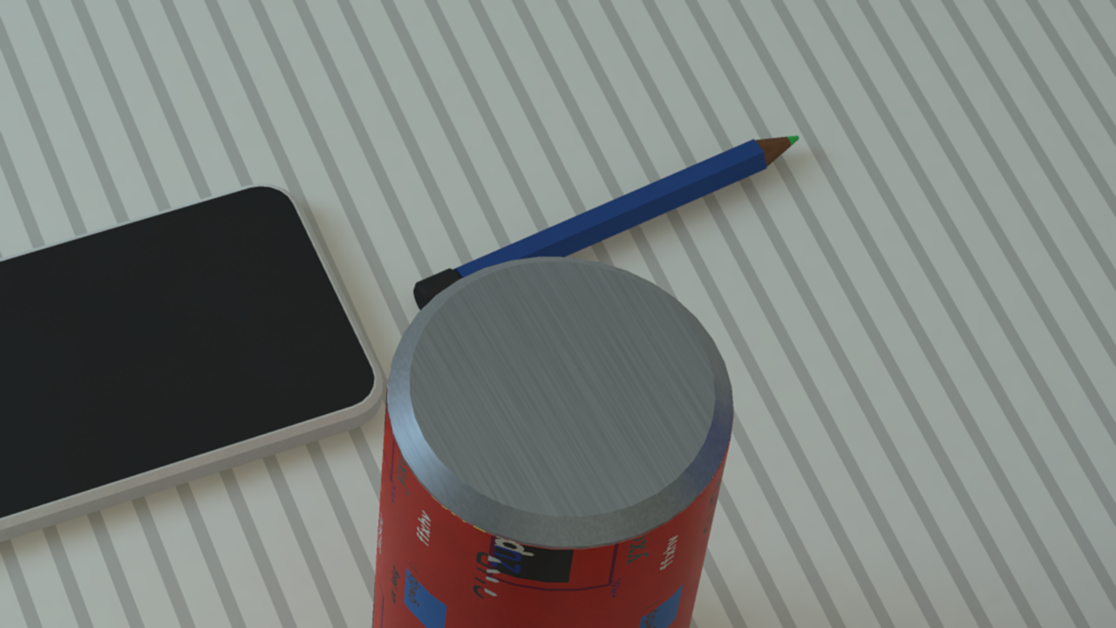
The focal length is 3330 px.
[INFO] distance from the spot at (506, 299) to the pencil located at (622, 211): 160 millimetres
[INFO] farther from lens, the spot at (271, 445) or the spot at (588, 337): The spot at (271, 445)
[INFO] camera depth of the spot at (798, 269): 800 millimetres
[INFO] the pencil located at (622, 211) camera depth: 795 millimetres
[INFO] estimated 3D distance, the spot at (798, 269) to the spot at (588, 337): 174 millimetres
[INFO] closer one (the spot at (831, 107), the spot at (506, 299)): The spot at (506, 299)
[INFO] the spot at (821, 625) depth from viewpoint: 744 millimetres
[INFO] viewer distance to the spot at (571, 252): 792 millimetres
